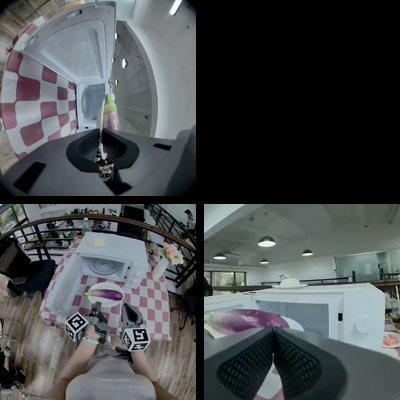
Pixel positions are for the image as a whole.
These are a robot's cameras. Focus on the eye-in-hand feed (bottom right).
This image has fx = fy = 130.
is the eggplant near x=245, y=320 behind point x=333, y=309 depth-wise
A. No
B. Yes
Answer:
A
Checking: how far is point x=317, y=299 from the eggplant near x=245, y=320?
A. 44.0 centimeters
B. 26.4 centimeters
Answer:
B
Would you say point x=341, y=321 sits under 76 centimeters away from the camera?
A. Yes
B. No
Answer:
A
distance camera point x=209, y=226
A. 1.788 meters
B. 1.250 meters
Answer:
A
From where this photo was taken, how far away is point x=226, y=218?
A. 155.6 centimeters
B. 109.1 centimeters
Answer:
A
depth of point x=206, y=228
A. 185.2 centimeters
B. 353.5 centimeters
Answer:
A
